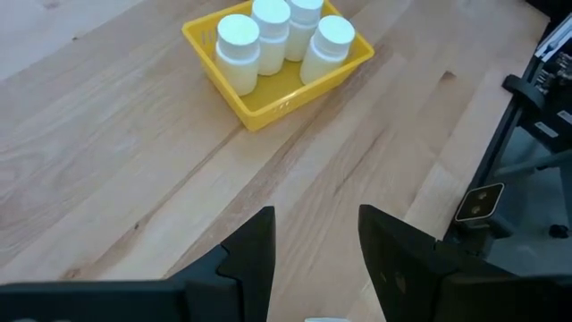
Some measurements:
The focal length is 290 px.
Question: Compute the depth of the point at (14, 74) in camera coordinates. Use meters. No need to be exact.
Answer: 0.27

Question: Tell me how far into the scene the point at (476, 158) sits, measured from the camera. Use meters. No need to be exact.
Answer: 0.34

Question: Please compute the straight-line distance between the point at (533, 199) and the point at (14, 74). Use meters. No need to be exact.
Answer: 1.80

Question: i need the depth for the point at (14, 49)
Use meters. No need to be exact.
Answer: 0.28

Question: Taking the point at (197, 217) as the closer one, how much farther is the point at (533, 199)? Use meters. No need to be exact.
Answer: 1.10

Question: How far off is the point at (443, 217) from whoever took this picture? Use meters. No need to be exact.
Answer: 0.30

Question: how far away is the point at (130, 105) from the camera in this shot
Use meters. No need to be exact.
Answer: 0.28

